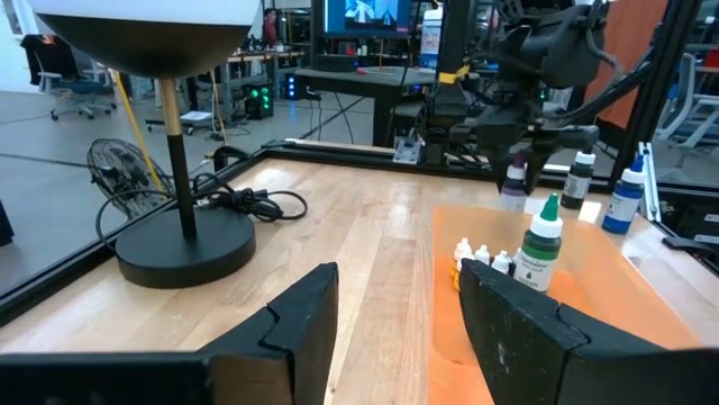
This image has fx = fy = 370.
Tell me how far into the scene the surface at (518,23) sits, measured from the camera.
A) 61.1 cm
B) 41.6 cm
B) 41.6 cm
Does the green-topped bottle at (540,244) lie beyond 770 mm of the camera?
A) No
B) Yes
A) No
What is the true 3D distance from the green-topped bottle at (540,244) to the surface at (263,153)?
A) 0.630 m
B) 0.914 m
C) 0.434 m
A) 0.630 m
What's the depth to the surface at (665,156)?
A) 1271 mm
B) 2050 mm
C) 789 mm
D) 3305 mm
D) 3305 mm
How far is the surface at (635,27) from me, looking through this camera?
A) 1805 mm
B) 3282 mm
B) 3282 mm
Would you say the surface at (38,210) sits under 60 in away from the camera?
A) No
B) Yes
A) No
